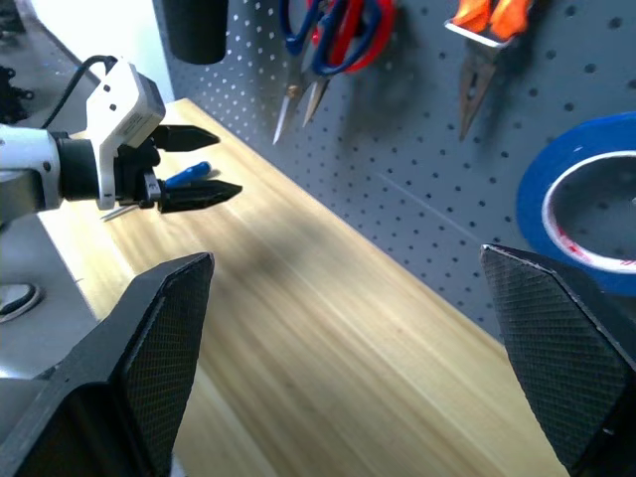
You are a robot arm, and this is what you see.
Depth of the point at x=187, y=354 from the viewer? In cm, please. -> 8.2
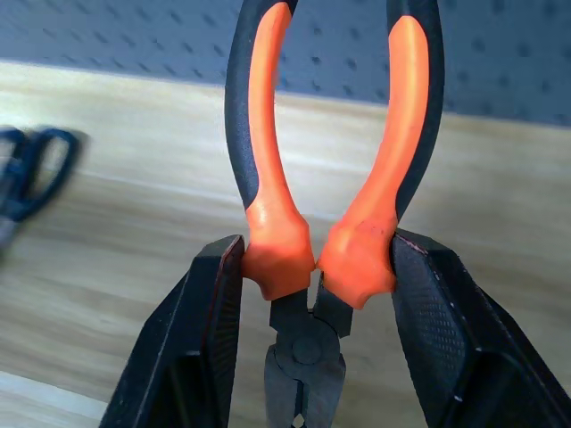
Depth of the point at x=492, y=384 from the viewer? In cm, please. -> 6.0
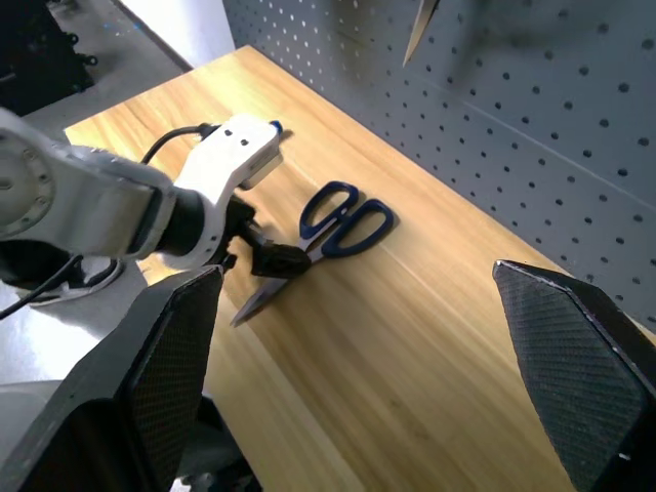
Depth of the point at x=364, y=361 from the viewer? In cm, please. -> 33.1
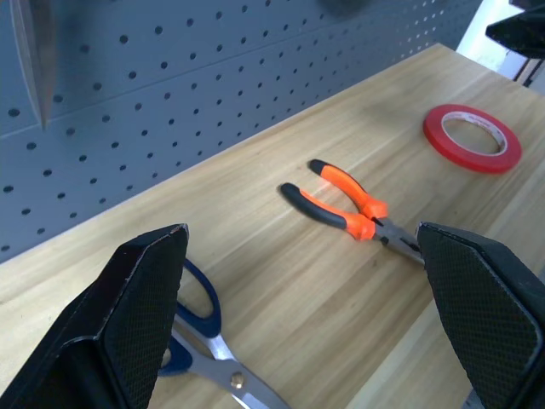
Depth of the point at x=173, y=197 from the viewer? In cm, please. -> 32.1
